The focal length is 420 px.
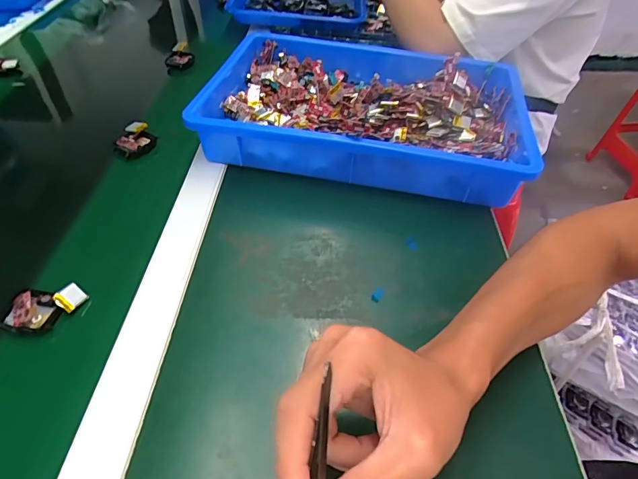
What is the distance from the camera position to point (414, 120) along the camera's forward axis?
522mm

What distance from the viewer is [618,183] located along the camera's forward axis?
164.8 cm

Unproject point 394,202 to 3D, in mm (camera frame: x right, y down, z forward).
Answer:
(83, -40, 462)

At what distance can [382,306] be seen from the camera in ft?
1.186

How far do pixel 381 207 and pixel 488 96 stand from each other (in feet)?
0.806

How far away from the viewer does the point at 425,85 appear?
0.538m

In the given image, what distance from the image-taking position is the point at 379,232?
1.421ft

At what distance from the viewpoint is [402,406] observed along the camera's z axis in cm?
21.0

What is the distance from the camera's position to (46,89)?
2.019 m

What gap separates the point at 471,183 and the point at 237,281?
0.254m

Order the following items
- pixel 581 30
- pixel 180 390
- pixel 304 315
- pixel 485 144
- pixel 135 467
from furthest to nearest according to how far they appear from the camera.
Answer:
pixel 581 30
pixel 485 144
pixel 304 315
pixel 180 390
pixel 135 467

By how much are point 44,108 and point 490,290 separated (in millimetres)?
2341

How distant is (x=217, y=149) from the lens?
0.465m

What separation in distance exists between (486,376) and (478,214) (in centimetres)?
23.6

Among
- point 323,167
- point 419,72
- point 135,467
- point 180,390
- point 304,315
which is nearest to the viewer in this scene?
point 135,467

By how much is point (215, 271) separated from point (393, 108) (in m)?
0.299

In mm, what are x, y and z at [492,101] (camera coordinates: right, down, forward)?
(229, -182, 554)

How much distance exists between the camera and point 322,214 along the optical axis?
0.443 metres

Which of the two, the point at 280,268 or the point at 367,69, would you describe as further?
the point at 367,69

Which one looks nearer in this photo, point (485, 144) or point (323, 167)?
point (323, 167)

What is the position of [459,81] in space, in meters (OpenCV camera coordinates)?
(0.188, -0.212, 0.560)

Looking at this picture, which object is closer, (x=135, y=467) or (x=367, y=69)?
(x=135, y=467)

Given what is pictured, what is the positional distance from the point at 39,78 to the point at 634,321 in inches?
94.67
